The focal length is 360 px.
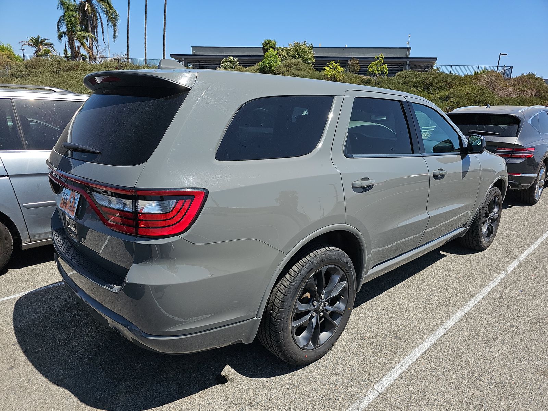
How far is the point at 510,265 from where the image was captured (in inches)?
169

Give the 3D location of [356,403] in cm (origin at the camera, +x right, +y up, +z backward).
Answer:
(49, -118, -217)

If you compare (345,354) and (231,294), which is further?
(345,354)

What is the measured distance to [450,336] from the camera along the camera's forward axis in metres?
2.86

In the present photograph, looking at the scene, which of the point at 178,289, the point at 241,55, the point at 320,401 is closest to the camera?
the point at 178,289

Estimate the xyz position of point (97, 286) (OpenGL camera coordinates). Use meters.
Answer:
(-0.95, -0.44, -1.96)

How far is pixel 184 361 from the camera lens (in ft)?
8.20

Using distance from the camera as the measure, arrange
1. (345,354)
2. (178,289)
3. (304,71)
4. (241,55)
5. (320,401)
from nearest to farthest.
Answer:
(178,289)
(320,401)
(345,354)
(304,71)
(241,55)

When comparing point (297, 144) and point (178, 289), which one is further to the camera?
point (297, 144)

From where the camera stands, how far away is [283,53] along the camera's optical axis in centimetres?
3562

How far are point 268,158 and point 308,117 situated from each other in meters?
0.51

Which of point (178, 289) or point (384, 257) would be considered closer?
point (178, 289)

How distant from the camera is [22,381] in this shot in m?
2.26

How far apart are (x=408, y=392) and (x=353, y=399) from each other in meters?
0.36

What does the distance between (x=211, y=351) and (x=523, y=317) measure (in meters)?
2.67

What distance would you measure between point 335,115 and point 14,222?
3.15 metres

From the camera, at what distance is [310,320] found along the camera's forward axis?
96.5 inches

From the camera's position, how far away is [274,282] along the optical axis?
212 centimetres

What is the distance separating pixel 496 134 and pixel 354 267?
17.6ft

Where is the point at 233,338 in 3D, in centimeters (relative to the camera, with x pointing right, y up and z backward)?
(-23, -75, -205)

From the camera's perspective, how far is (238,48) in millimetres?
44281

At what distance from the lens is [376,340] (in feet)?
9.11

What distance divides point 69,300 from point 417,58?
4569 cm
